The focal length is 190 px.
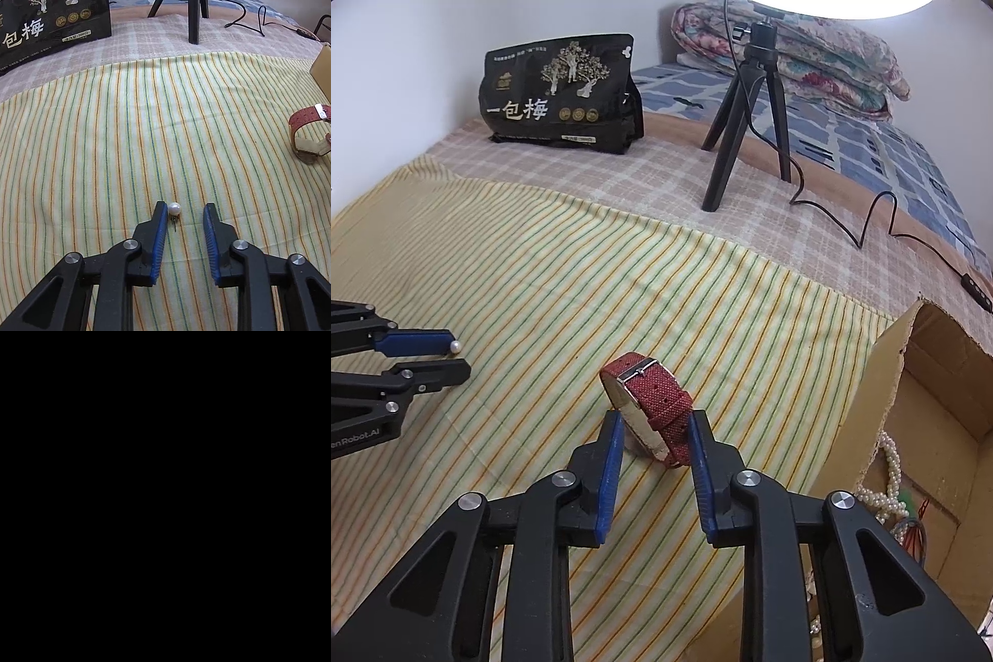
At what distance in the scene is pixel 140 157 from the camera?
14.3 centimetres

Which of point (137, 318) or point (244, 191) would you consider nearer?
point (137, 318)

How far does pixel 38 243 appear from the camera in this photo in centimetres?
10.8

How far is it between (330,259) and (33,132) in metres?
0.292

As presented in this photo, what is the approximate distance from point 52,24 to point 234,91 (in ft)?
0.911

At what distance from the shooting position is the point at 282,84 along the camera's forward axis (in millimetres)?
195

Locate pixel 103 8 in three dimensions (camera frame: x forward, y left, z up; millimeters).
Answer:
(202, 100, 231)

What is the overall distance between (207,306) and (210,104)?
0.166 metres

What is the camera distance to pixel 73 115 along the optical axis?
16.0 cm

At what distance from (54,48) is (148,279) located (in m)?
0.322

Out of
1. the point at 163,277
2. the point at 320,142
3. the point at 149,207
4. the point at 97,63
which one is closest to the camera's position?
the point at 163,277

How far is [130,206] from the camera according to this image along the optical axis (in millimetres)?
126

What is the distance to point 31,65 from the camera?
21.1cm

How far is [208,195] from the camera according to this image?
0.131 meters

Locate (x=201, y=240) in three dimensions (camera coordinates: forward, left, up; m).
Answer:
(0.117, -0.022, -0.049)

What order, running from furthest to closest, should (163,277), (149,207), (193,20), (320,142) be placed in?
(193,20)
(320,142)
(149,207)
(163,277)

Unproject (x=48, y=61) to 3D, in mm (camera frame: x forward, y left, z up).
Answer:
(213, 177, 149)

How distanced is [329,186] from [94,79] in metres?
0.265

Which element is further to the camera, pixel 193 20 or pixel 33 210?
pixel 193 20

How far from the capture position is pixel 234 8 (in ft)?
1.363

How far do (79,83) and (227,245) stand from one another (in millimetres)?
204

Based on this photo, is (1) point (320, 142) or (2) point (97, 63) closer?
(1) point (320, 142)

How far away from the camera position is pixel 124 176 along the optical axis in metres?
0.136
